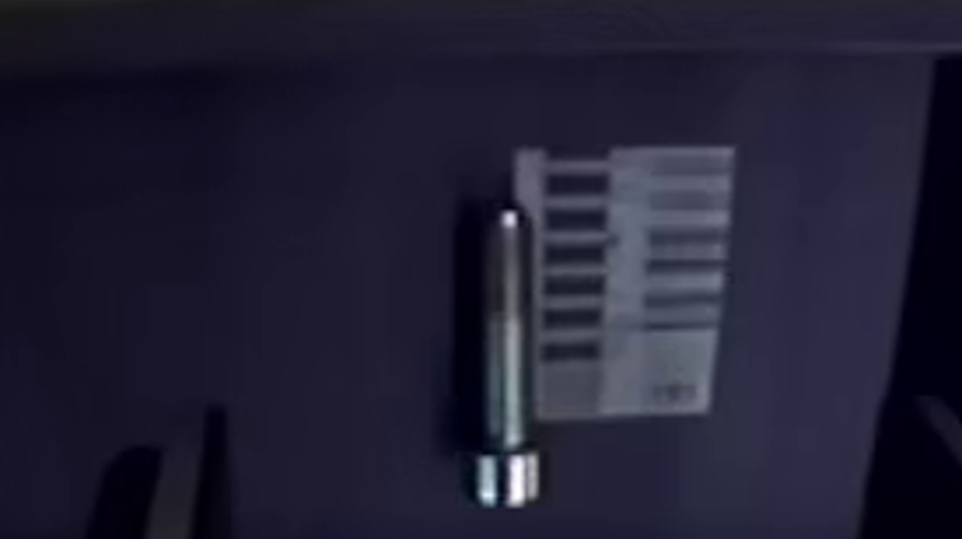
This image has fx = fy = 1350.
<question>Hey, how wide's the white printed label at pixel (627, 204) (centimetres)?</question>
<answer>3.2 cm, roughly.</answer>
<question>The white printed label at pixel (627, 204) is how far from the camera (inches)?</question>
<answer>The white printed label at pixel (627, 204) sits about 8.4 in away.</answer>
